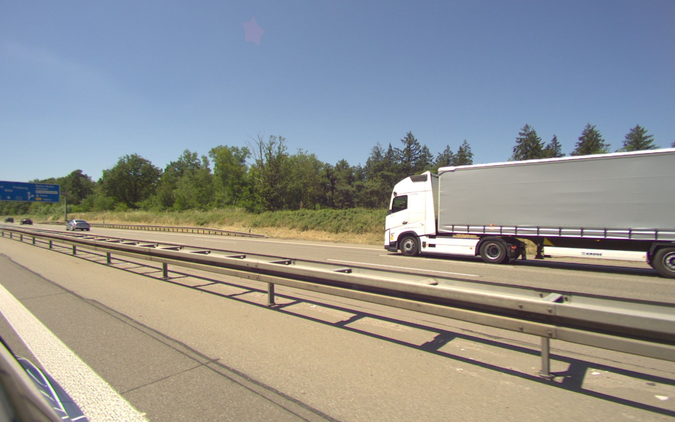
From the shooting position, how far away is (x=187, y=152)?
2958 inches

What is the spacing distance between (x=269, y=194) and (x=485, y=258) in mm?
55788

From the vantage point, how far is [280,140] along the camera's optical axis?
69.6m

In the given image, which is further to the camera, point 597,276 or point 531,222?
point 531,222

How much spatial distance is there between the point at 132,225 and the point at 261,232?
120 feet

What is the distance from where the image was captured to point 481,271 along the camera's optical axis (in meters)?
11.4

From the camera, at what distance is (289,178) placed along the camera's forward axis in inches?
2691

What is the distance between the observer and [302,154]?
229 feet

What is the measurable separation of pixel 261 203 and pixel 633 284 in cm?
6182

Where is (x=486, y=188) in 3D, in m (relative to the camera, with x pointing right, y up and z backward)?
(7.07, 1.03, -17.06)

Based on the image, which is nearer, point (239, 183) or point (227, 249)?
point (227, 249)

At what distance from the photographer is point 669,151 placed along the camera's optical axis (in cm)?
1122

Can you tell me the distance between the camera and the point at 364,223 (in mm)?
30550

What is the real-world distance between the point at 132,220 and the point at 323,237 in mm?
48691

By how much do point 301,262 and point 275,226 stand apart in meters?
25.7

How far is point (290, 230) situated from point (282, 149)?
3926 cm

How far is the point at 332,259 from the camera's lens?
562 inches

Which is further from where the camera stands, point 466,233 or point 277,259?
point 466,233

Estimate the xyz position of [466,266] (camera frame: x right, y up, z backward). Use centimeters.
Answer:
(456, -192, -1264)

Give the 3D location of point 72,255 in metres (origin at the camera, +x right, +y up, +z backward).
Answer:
(-10.24, -1.65, -13.51)

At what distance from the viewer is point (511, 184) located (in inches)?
553

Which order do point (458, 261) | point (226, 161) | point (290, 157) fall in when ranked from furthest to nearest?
point (290, 157) → point (226, 161) → point (458, 261)

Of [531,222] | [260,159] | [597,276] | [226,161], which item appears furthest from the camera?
[226,161]
